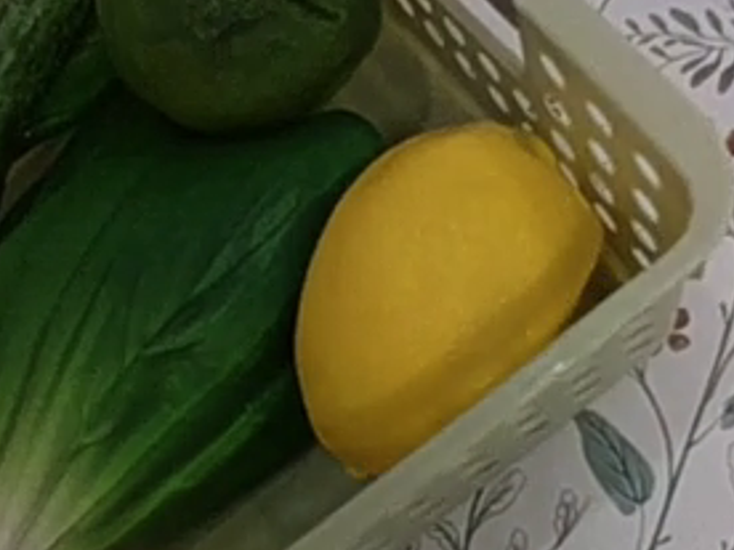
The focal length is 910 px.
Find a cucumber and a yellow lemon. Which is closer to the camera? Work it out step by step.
Cucumber: pixel (43, 9), depth ≈ 21.4 cm
Yellow lemon: pixel (456, 256), depth ≈ 17.7 cm
Depths: 17.7 < 21.4
Answer: yellow lemon
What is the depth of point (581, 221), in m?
0.19
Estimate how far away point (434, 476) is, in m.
0.15
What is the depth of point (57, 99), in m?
0.24
